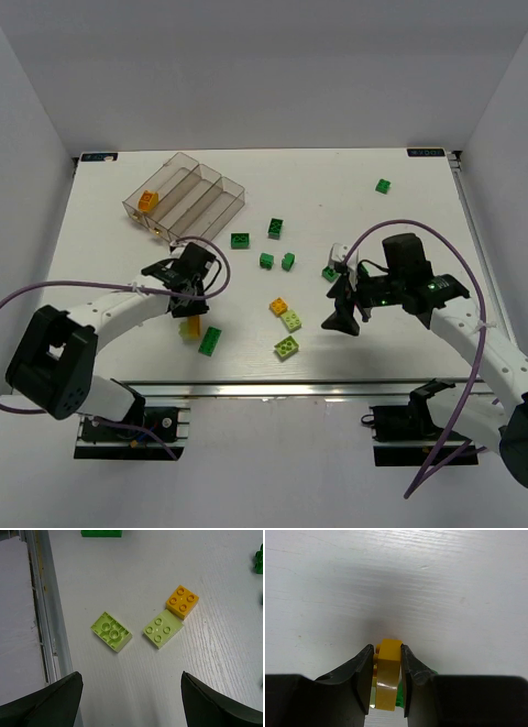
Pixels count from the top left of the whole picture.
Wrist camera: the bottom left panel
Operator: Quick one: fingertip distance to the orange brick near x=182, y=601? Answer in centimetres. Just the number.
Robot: 16.1
